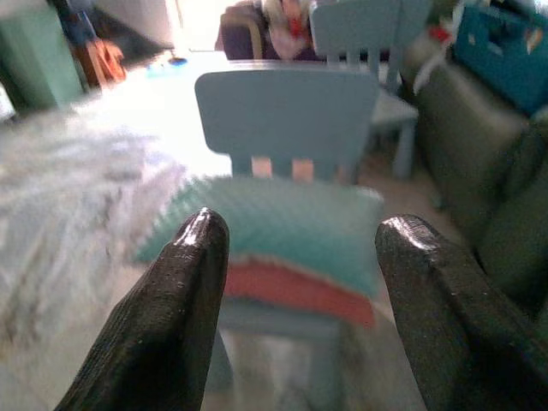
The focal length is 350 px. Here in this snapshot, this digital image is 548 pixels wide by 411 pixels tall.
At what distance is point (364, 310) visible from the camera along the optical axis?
1.967 feet

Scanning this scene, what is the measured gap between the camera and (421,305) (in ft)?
0.249

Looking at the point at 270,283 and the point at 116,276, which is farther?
the point at 116,276

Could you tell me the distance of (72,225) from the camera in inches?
52.72

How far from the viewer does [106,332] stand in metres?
0.061

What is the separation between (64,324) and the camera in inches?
39.32

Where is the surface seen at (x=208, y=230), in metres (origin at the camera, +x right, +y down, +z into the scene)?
(-0.016, 0.007, 0.088)

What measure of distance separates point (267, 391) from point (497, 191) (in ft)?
2.497

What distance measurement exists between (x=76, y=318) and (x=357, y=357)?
2.589ft

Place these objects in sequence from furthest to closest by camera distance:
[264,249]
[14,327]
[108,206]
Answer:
[108,206]
[14,327]
[264,249]

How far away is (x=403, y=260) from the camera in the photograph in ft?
0.281

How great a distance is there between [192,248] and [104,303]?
3.672 ft

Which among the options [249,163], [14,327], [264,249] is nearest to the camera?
[264,249]

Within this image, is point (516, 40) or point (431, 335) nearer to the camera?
point (431, 335)

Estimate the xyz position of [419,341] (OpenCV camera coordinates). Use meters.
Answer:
(0.032, 0.030, 0.077)

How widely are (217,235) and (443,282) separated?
0.053m

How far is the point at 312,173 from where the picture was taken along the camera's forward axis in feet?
2.535

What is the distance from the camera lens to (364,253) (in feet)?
1.889

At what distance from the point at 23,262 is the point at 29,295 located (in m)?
0.172

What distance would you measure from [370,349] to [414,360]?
0.911 m

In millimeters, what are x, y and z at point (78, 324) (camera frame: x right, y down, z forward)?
(-549, 344, 994)

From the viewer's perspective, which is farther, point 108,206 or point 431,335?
point 108,206

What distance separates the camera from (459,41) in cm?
121.8
